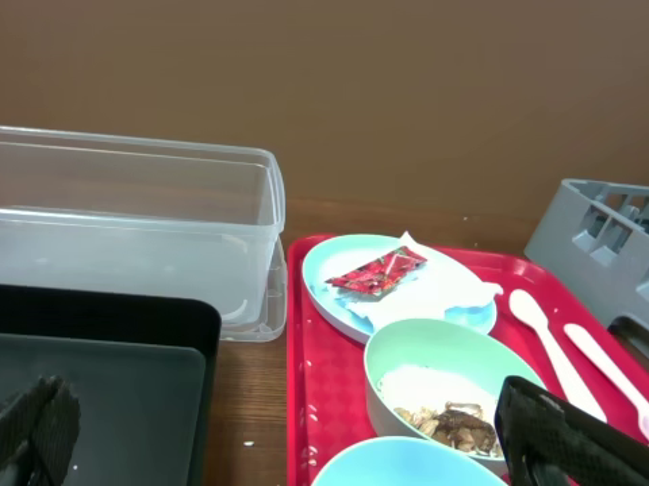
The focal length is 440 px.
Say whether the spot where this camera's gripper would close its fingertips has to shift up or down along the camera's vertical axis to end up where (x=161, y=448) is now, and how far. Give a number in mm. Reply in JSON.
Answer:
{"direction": "down", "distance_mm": 91}

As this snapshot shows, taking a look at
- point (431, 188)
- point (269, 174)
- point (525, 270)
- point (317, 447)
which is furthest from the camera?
point (431, 188)

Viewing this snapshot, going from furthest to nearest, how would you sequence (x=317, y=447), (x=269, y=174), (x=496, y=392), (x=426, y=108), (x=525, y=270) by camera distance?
(x=426, y=108) → (x=525, y=270) → (x=269, y=174) → (x=496, y=392) → (x=317, y=447)

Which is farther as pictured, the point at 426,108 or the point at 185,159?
the point at 426,108

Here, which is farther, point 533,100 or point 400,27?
point 533,100

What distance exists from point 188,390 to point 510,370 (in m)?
0.224

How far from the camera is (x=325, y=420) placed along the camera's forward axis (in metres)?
0.298

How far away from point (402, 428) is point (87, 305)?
0.232m

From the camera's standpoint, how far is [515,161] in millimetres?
641

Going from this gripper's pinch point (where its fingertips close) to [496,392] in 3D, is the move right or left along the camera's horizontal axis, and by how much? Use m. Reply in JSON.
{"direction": "right", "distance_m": 0.129}

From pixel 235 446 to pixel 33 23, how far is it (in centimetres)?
49.6

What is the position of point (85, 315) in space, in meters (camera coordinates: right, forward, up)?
(-0.177, 0.310, -0.054)

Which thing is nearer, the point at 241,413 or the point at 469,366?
the point at 241,413

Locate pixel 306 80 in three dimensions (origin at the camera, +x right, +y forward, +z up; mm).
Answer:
(-23, 540, 200)

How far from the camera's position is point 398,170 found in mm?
620

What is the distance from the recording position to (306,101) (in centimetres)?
55.3

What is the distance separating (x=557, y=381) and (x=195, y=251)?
0.306 m

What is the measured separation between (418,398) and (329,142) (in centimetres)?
36.8

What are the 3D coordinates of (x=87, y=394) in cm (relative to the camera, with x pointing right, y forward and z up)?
(-15.7, 27.8, -10.1)

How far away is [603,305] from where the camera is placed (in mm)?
454

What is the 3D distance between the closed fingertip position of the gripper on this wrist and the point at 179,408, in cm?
22.2

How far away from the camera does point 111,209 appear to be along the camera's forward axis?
453 mm

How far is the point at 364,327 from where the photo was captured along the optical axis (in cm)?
37.7

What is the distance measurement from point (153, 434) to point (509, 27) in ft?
1.901

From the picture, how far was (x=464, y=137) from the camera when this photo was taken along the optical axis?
611mm

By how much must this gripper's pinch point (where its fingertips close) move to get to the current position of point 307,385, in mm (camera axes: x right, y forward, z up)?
(-4, 227, -71)

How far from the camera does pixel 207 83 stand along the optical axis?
1.713ft
